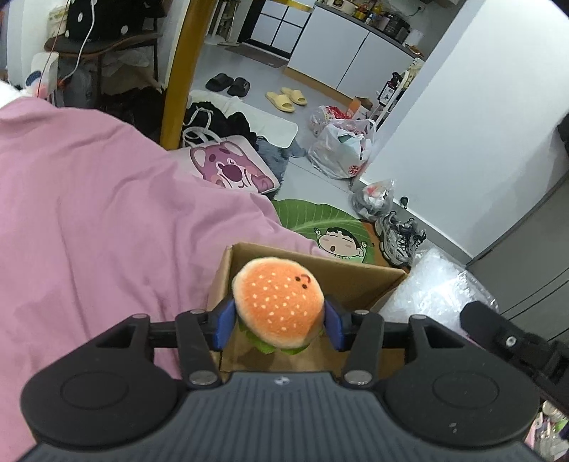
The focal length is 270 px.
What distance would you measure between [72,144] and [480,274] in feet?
5.846

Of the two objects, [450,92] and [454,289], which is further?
[450,92]

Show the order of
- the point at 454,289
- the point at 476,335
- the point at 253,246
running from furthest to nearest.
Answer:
1. the point at 253,246
2. the point at 454,289
3. the point at 476,335

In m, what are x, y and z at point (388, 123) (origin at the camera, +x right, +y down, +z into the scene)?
(0.533, -0.563, 1.143)

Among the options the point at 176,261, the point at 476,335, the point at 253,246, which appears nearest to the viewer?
the point at 476,335

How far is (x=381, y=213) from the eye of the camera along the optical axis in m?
1.131

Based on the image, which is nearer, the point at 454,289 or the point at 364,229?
the point at 454,289

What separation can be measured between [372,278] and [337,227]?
877mm

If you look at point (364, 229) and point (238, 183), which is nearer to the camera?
point (238, 183)

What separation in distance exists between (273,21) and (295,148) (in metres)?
1.932

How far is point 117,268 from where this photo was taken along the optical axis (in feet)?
0.728

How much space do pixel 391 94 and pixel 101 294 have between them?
145.4 cm

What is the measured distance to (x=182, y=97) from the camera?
0.708 meters

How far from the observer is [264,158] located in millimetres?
1160

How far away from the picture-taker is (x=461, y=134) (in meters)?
0.908

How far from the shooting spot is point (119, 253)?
9.07 inches

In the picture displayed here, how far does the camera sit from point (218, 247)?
0.273 meters

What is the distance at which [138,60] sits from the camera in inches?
37.73

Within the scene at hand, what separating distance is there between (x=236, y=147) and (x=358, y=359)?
1.003 metres

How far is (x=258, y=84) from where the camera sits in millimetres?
1715

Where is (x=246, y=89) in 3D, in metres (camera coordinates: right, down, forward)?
(-0.213, -0.948, 1.492)

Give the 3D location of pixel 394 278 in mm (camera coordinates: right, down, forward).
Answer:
(103, 37, 222)

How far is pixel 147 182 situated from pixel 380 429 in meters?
0.319
